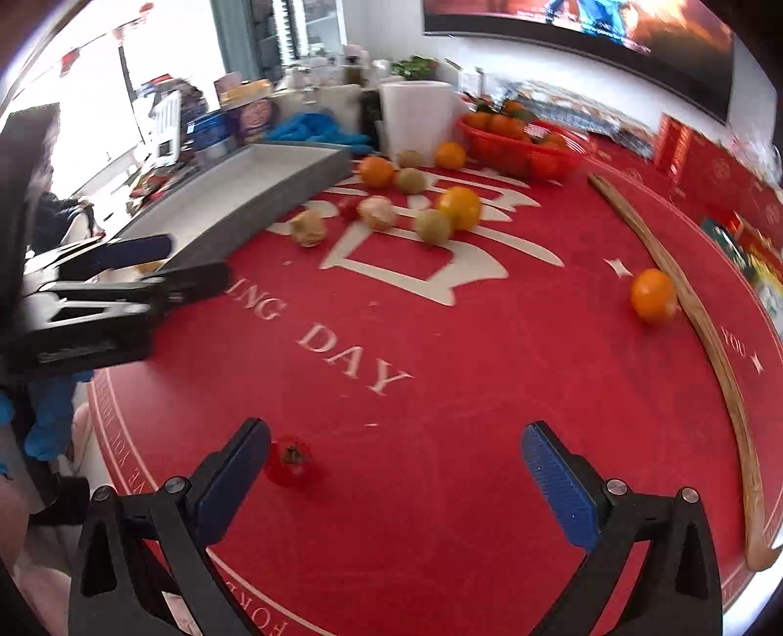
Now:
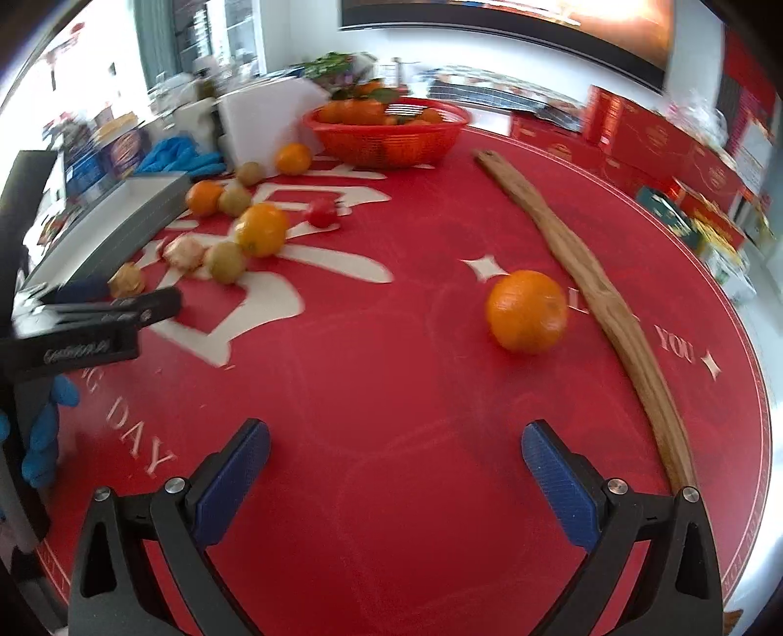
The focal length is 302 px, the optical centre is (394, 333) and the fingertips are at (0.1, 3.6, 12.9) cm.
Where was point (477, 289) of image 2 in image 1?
[617, 281]
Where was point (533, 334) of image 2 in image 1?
[661, 310]
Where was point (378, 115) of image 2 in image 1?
[521, 132]
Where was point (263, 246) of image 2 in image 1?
[466, 221]
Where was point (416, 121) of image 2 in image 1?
[548, 143]
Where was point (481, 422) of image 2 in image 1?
[637, 366]
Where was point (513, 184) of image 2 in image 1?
[621, 206]
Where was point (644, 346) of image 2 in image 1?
[717, 338]
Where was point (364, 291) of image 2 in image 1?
[548, 269]
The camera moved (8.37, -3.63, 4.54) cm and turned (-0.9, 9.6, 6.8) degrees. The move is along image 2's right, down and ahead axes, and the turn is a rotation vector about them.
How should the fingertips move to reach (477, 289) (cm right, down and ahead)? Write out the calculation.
Same point in image 1: (617, 281)
Lens distortion: too large to triangulate
Depth by eye ≈ 15.8 cm
Right of the camera ≈ 4.5 cm
Down from the camera ≈ -2.4 cm
From the fingertips = (right, down, depth) - fingertips = (4.5, -2.4, 15.8) - (0.1, 3.6, 12.9) = (4.4, -6.0, 2.9) cm
Would the fingertips close on that exact spot? no
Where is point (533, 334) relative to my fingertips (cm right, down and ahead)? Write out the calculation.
Same point in image 1: (661, 310)
Lens distortion: too large to triangulate
Depth by eye ≈ 11.4 cm
Right of the camera ≈ 5.7 cm
Down from the camera ≈ 0.0 cm
From the fingertips = (right, down, depth) - fingertips = (5.7, 0.0, 11.4) - (0.1, 3.6, 12.9) = (5.6, -3.6, -1.5) cm
Would the fingertips close on that exact spot? no
